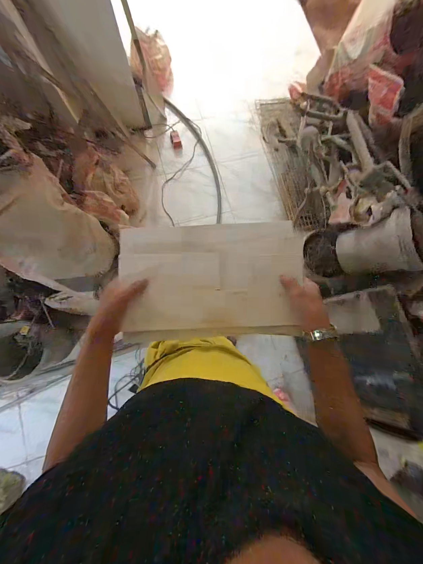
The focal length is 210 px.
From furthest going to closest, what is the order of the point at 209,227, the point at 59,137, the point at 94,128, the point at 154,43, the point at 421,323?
the point at 154,43 → the point at 94,128 → the point at 59,137 → the point at 421,323 → the point at 209,227

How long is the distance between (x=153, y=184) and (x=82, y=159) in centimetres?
41.9

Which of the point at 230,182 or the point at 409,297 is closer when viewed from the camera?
the point at 409,297

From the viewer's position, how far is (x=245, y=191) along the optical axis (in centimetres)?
149.3

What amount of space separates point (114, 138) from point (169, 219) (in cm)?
57.8

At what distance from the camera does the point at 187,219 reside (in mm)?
1546

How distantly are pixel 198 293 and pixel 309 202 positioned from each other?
101.6cm

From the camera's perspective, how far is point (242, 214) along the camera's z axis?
1480 millimetres

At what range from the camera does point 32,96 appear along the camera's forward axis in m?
0.991

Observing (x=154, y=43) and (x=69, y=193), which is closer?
(x=69, y=193)

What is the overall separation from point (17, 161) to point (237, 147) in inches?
50.20

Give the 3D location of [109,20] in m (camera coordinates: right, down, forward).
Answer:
(-0.520, -1.329, 1.076)

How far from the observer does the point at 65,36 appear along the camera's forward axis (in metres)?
1.006

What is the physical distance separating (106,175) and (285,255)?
123.6 cm

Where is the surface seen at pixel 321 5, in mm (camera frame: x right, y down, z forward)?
(850, -2140, 1636)

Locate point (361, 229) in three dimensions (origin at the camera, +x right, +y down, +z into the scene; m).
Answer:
(0.720, -0.252, 1.017)

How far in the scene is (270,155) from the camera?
4.858 ft

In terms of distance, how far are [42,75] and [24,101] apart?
16.1 centimetres

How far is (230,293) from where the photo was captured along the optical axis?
0.516 m

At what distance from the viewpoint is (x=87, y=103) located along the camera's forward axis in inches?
46.34

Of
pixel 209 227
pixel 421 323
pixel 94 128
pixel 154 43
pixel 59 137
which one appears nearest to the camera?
pixel 209 227

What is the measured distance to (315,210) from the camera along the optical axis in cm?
117.0

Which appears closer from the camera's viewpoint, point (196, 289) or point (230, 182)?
point (196, 289)
